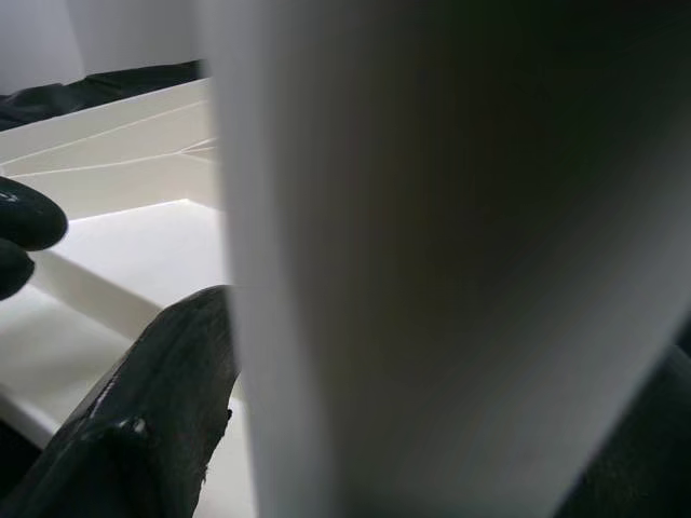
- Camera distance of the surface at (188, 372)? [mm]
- 66mm.
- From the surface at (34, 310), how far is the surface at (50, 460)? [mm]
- Looks like 200mm.
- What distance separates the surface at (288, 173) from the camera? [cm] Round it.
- Estimated at 6cm.
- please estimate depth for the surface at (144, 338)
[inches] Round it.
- Roughly 3in from the viewpoint.
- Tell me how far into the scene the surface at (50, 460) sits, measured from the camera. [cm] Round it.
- 5cm.
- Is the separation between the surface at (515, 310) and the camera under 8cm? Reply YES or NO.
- YES
